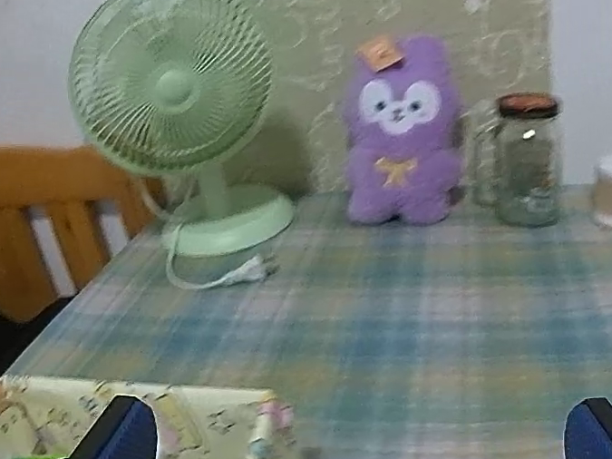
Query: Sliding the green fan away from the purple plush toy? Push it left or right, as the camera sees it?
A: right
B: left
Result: B
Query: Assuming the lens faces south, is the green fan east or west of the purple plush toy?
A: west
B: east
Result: B
